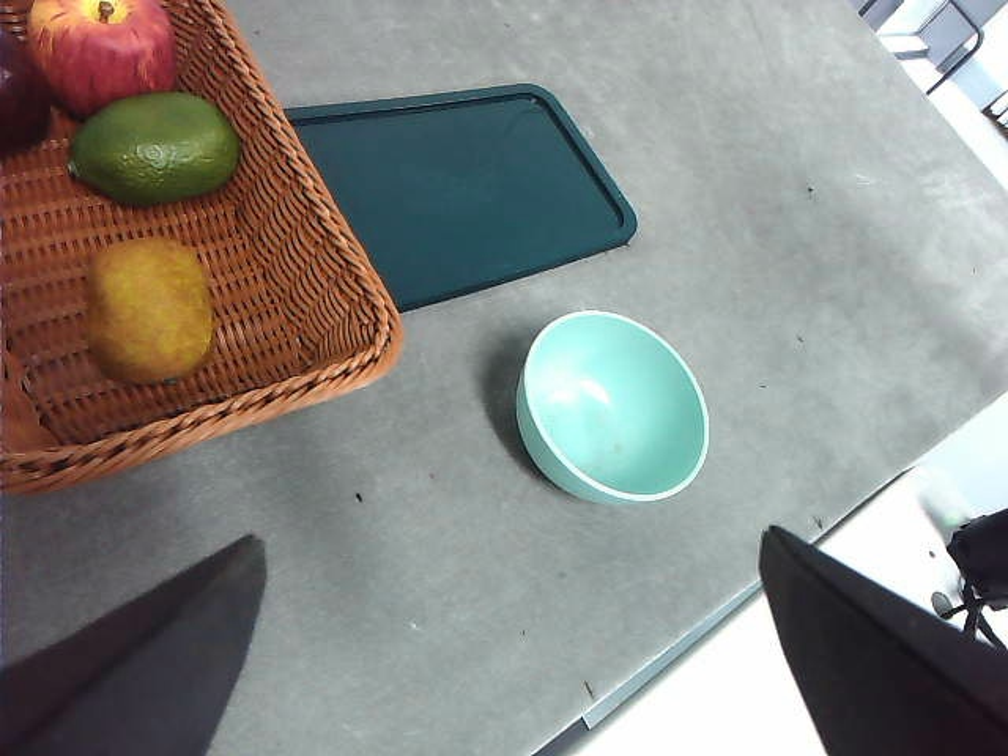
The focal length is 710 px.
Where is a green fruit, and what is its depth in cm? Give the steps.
Position in the image: (155, 148)
Edges: (145, 93), (161, 203)
Apparent size = √((161 - 145)² + (203 - 93)²) = 111 px
Actual size ≈ 5.6 cm
Distance = focal length × actual size / apparent size = 710 × 5.6 / 111 = 35.8 cm
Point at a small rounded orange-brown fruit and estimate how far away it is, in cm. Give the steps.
Position in the image: (151, 311)
Edges: (152, 238), (152, 383)
Apparent size = 383 - 238 = 145 px
Actual size ≈ 6.7 cm
Distance = focal length × actual size / apparent size = 710 × 6.7 / 145 = 32.8 cm
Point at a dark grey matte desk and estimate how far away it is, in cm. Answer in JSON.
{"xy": [473, 553], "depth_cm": 38.9}
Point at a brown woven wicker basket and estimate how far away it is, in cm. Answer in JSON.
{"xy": [301, 270], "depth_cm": 39.0}
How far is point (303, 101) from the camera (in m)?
0.494
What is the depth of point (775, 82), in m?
0.779
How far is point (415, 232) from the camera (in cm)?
47.4
